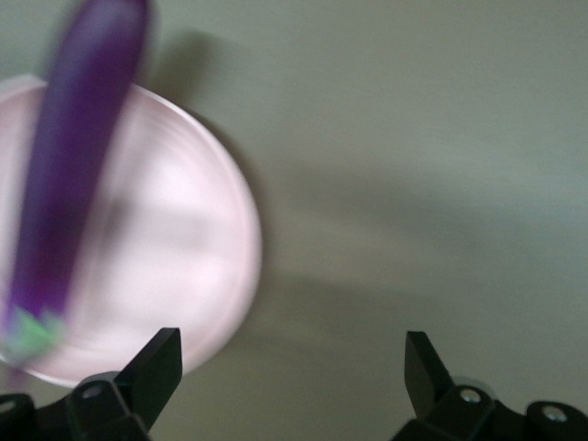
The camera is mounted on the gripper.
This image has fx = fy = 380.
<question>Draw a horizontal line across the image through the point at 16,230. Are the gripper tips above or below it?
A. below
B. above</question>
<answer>A. below</answer>
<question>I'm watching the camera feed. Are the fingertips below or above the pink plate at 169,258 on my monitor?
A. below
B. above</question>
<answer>A. below</answer>
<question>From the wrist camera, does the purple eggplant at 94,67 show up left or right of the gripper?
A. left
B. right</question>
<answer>A. left</answer>
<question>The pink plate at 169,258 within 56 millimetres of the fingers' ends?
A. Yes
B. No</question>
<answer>B. No</answer>
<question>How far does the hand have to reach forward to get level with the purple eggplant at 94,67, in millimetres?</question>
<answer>27 millimetres.</answer>
